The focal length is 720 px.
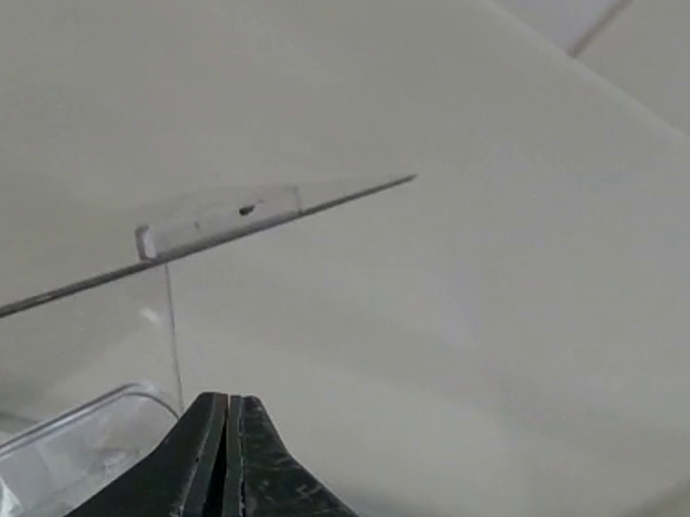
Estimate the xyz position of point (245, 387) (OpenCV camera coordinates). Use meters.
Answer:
(-0.101, 0.130, 0.713)

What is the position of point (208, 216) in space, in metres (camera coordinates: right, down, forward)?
(-0.106, -0.032, 0.557)

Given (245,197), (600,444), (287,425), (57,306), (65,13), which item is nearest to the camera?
(65,13)

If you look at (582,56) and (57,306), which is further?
(57,306)

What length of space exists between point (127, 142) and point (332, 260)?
0.19 meters

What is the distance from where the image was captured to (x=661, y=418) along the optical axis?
2.707 feet

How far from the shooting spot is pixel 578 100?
52.7cm

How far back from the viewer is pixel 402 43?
0.48m

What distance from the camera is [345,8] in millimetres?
460

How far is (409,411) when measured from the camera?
2.518 feet

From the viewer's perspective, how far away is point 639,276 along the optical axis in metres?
0.66

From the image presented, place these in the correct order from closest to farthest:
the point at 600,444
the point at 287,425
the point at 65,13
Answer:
the point at 65,13
the point at 287,425
the point at 600,444

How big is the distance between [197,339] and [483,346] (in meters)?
0.27

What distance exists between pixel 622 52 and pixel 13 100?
0.40 metres

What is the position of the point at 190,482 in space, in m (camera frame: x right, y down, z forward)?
(-0.020, 0.030, 0.091)

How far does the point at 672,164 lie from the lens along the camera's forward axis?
22.63 inches

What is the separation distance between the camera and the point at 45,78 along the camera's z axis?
46.3 centimetres

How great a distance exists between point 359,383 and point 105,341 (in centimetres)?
25.4

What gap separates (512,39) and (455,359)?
0.33m

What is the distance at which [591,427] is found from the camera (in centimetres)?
82.4

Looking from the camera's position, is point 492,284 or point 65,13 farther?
point 492,284
